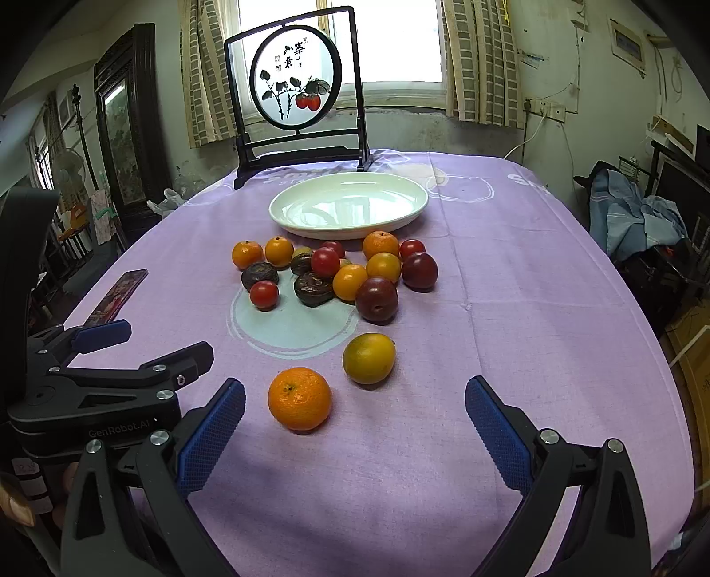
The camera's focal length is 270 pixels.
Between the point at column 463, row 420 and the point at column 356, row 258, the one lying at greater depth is the point at column 356, row 258.
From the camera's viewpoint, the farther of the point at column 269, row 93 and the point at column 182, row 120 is the point at column 182, row 120.
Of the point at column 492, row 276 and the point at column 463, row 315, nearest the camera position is the point at column 463, row 315.
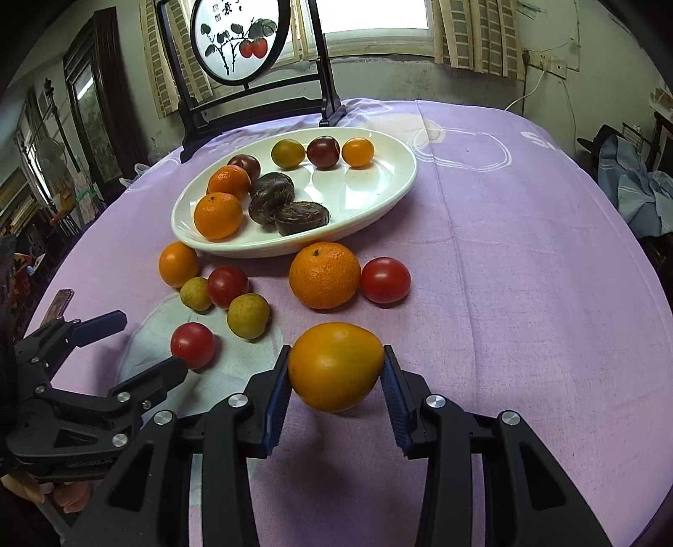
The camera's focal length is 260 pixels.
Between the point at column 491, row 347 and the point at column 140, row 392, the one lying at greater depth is the point at column 491, row 347.
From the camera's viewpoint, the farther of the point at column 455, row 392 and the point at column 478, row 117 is the point at column 478, row 117.
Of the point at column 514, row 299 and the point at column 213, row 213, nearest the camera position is the point at column 514, row 299.
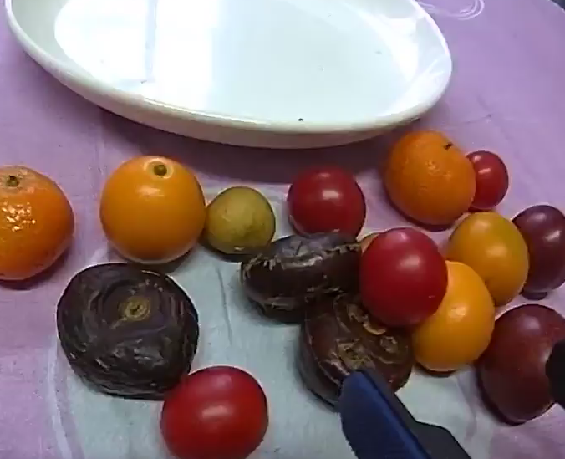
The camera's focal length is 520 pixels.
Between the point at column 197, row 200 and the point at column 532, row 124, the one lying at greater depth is the point at column 532, row 124.
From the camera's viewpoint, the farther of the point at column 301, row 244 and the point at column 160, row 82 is the point at column 160, row 82.
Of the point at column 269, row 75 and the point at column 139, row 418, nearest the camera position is the point at column 139, row 418.
